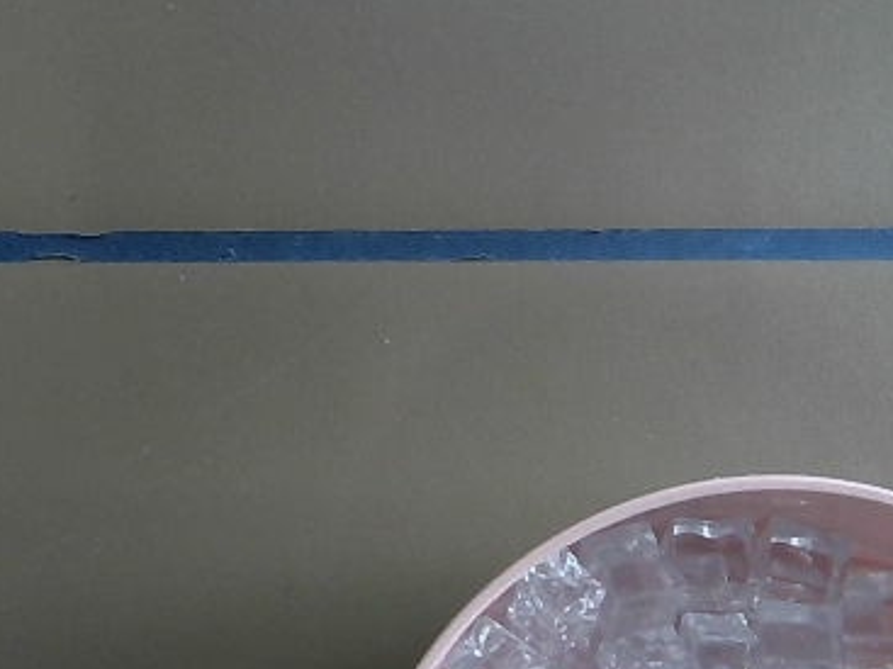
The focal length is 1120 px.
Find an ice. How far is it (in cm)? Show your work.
Location: (721, 643)
Opposite edges: (687, 654), (755, 654)
Apparent size = 755 − 687 = 68 px
Physical size ≈ 1.9 cm
Depth = focal length × physical size ÷ apparent size = 1120 × 1.9 ÷ 68 = 31.3 cm
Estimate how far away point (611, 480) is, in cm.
36.1
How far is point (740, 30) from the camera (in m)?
0.358
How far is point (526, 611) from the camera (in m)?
0.303
